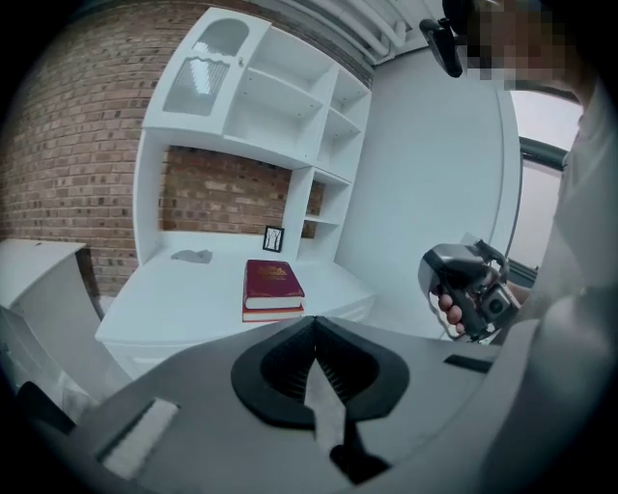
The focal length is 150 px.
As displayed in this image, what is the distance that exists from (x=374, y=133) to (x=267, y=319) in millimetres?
1431

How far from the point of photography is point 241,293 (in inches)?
17.14

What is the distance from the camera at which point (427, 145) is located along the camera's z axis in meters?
0.651

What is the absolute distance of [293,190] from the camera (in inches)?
30.41

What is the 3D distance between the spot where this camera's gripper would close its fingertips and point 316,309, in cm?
37.2

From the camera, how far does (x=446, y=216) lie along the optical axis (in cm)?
61.7

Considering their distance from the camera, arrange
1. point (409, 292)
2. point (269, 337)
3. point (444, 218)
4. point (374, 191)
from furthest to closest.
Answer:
point (374, 191)
point (409, 292)
point (444, 218)
point (269, 337)

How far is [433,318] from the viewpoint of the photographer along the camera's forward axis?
2.130ft

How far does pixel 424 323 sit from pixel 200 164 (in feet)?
5.000

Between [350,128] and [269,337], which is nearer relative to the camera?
[269,337]

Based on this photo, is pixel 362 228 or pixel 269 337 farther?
pixel 362 228

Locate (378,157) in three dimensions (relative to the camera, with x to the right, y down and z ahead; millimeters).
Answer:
(513, -683, 966)

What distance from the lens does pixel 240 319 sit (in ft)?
1.088

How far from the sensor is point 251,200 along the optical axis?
0.801 metres

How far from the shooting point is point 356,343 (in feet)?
0.219

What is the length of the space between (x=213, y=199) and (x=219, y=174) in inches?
5.46

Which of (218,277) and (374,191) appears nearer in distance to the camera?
(218,277)

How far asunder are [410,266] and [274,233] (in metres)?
0.847

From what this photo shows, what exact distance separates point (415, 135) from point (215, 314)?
1.362 meters

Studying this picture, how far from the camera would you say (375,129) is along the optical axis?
96.1 centimetres

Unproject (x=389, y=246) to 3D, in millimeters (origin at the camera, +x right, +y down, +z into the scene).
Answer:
(524, 2, 908)

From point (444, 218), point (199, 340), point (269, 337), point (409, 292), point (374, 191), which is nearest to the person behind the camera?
point (269, 337)

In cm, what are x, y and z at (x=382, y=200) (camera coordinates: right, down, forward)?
(50.8, -32.8, 95.2)

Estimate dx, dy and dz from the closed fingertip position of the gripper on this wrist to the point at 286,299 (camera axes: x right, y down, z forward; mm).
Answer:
(-72, 85, 251)

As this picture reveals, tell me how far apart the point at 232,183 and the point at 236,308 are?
66.2 cm

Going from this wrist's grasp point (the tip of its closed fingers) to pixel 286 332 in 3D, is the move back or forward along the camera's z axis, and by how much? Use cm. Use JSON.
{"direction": "back", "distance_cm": 2.9}

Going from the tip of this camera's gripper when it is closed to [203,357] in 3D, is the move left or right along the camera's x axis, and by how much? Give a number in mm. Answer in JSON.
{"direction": "left", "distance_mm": 58}
